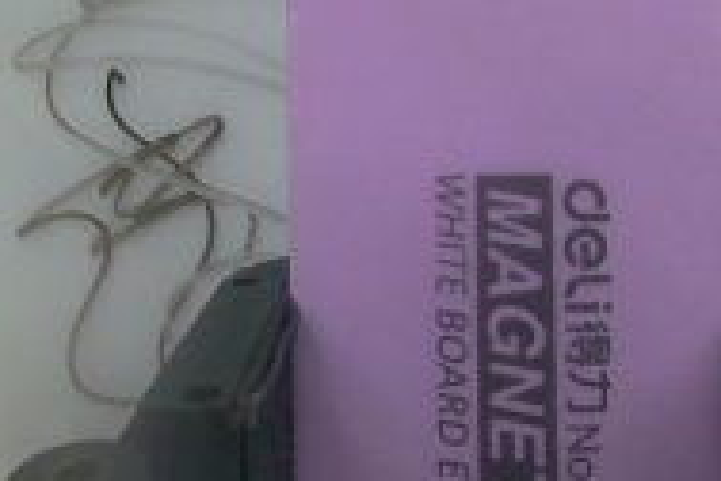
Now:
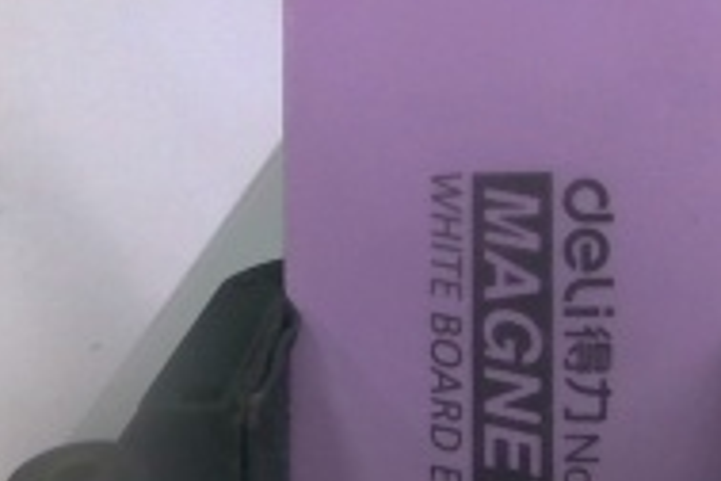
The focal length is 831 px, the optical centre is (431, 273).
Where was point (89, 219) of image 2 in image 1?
out of view
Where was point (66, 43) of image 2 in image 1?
out of view
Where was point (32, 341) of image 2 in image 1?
out of view
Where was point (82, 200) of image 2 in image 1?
out of view
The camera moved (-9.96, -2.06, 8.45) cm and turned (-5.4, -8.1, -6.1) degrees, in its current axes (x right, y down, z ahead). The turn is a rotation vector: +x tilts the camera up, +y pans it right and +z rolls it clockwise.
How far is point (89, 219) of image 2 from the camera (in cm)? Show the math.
Match in image 1: out of view, so can't triangulate
Depth ≈ 27.6 cm
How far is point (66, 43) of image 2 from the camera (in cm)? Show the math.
Match in image 1: out of view, so can't triangulate
Depth ≈ 32.7 cm
